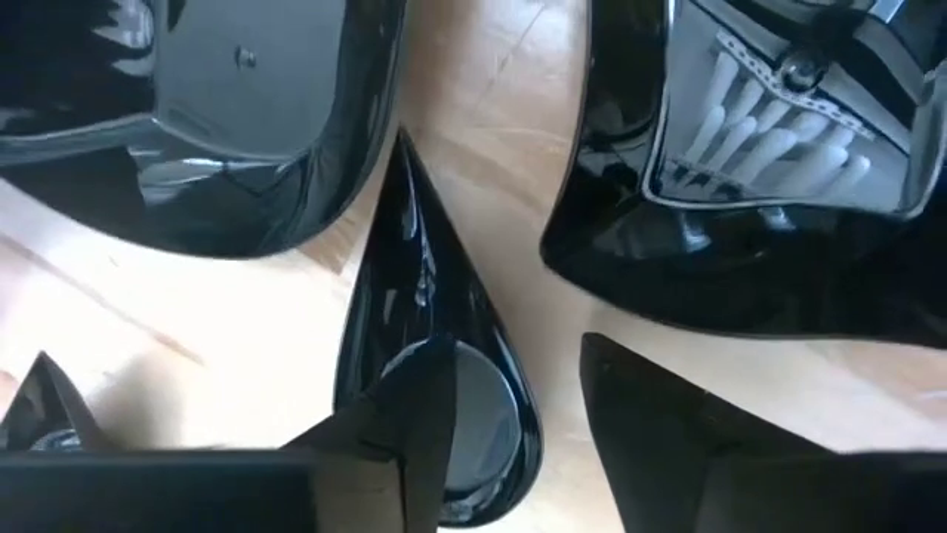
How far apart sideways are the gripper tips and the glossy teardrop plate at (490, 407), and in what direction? The side offset from the fingertips to the glossy teardrop plate at (490, 407) works out to 0.6 centimetres to the left.
